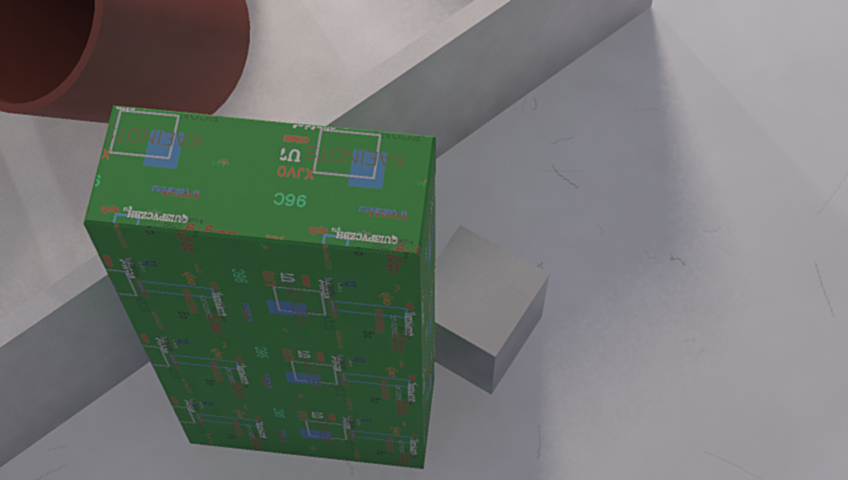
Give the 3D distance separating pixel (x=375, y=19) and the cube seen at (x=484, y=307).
~15.6 cm
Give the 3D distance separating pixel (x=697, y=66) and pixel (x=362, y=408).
~22.2 cm
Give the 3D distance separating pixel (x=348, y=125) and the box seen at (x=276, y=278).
~13.0 cm
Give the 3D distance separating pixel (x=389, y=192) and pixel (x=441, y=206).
~19.4 cm
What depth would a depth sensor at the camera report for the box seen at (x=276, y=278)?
~36.0 cm
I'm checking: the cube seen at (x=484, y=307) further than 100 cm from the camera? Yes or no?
no
